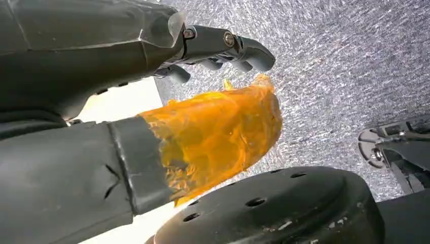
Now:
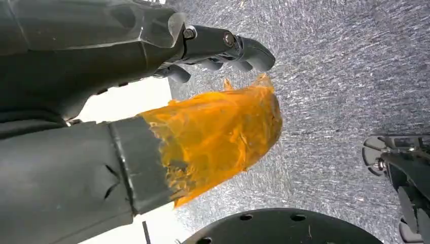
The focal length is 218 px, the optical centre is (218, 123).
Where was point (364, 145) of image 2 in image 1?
[359, 140]
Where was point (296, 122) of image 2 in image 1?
[292, 132]
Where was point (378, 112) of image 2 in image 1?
[364, 106]
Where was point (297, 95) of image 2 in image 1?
[288, 105]
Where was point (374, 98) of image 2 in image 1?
[358, 94]
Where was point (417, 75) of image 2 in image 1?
[389, 66]
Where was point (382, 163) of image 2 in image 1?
[378, 153]
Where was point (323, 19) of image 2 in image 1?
[297, 33]
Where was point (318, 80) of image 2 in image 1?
[303, 88]
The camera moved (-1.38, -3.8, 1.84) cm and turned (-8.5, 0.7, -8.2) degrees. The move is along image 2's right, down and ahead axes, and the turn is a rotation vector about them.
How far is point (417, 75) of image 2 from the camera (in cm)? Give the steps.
Match in image 1: (389, 66)
Lens distortion: small
Without the rotation = (389, 66) rotated by (8.5, -0.7, 8.2) degrees = (401, 57)
Shift in y = 57 - 75 = -18 px
Pixels from centre = 57 - 123 = -66 px
Depth = (focal length * move down - pixels from centre * move ahead) / shift = (218 * (-3.8) - (-66) * 1.84) / (-18) = (-828.4 - (-121.44)) / (-18) = -706.96 / (-18) = 39.3 cm
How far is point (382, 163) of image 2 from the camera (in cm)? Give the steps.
Match in image 1: (378, 153)
Lens distortion: small
Without the rotation = (378, 153) rotated by (8.5, -0.7, 8.2) degrees = (368, 142)
Shift in y = 142 - 163 = -21 px
Pixels from centre = 142 - 123 = 19 px
Depth = (focal length * move down - pixels from centre * move ahead) / shift = (218 * (-3.8) - 19 * 1.84) / (-21) = (-828.4 - 34.96) / (-21) = -863.36 / (-21) = 41.1 cm
